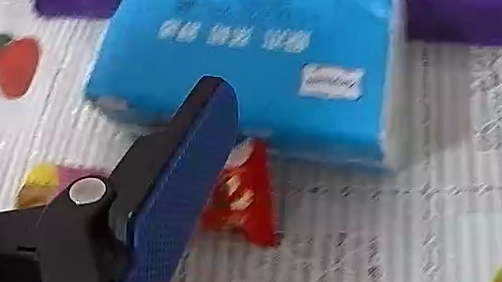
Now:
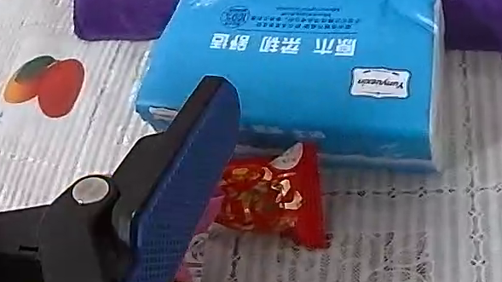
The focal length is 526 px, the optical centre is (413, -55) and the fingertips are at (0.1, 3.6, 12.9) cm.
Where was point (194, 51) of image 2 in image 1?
[143, 38]
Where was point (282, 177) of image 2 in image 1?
[232, 173]
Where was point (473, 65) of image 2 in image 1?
[435, 58]
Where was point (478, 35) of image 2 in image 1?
[441, 28]
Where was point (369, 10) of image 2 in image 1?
[323, 1]
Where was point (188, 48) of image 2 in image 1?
[137, 35]
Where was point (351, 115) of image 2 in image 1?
[300, 114]
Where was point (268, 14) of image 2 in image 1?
[219, 1]
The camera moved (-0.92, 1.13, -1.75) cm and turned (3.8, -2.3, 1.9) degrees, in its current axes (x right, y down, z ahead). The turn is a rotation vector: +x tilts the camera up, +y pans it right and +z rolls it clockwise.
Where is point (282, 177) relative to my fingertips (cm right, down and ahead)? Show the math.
Same point in image 1: (232, 173)
Lens distortion: too large to triangulate
Depth by eye ≈ 22.3 cm
Right of the camera ≈ -6.1 cm
Down from the camera ≈ 10.8 cm
From the fingertips = (right, down, depth) − fingertips = (-6.1, 10.8, 22.3) − (0.1, 3.6, 12.9) = (-6.2, 7.2, 9.4) cm
Is that point where the fingertips would close? no
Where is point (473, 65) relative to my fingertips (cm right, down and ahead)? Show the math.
Same point in image 1: (435, 58)
Lens distortion: small
Corrected for the turn = (435, 58) rotated by (-3.8, 2.3, -1.9) degrees = (461, 94)
Parallax in y = 94 − 65 = 29 px
Pixels from centre = 94 − (-55) = 149 px
Depth = (focal length × move down − pixels from centre × move ahead) ÷ parallax = (526 × 1.13 − 149 × (-1.75)) ÷ 29 = (594.38 − (-260.75)) ÷ 29 = 855.13 ÷ 29 = 29.5 cm
Right of the camera ≈ 3.5 cm
Down from the camera ≈ 6.9 cm
From the fingertips = (right, down, depth) − fingertips = (3.5, 6.9, 29.5) − (0.1, 3.6, 12.9) = (3.4, 3.3, 16.6) cm
Is that point where the fingertips would close? no
